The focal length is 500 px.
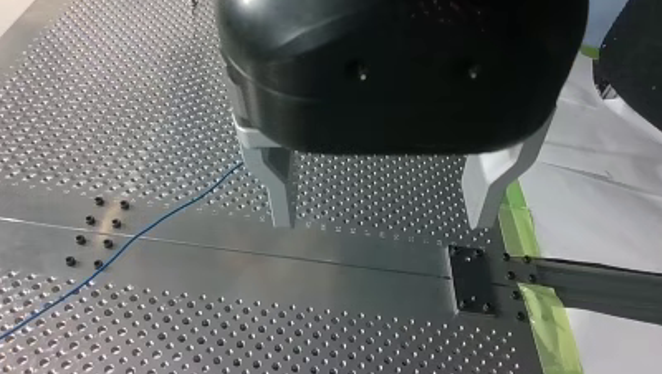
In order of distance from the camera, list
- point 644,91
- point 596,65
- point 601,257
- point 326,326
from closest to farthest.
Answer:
1. point 326,326
2. point 601,257
3. point 644,91
4. point 596,65

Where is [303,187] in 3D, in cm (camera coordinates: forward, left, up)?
(70.2, 3.8, -0.1)

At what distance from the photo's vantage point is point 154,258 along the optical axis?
1.916 feet

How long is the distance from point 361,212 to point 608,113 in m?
0.626

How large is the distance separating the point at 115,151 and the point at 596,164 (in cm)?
76.9

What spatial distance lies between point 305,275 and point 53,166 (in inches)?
13.84

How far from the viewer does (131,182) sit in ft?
2.153

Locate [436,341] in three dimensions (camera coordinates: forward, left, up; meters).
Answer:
(0.569, -0.120, -0.177)

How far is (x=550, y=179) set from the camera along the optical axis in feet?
2.651

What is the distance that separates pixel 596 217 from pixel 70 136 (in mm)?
772

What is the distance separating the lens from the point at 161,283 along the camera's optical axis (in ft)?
1.848

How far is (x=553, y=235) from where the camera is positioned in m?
0.721

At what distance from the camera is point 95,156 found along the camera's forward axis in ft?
2.218

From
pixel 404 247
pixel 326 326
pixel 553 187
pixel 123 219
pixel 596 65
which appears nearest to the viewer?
pixel 326 326

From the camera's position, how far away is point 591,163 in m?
0.862

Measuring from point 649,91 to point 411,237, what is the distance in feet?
2.167

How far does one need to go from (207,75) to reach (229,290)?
0.413 m

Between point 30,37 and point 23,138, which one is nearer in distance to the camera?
point 23,138

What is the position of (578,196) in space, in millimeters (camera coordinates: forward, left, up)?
(792, -393, -14)

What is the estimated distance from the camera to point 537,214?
746mm

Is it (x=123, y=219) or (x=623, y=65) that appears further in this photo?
(x=623, y=65)

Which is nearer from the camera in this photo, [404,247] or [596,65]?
[404,247]

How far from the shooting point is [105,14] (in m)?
0.910
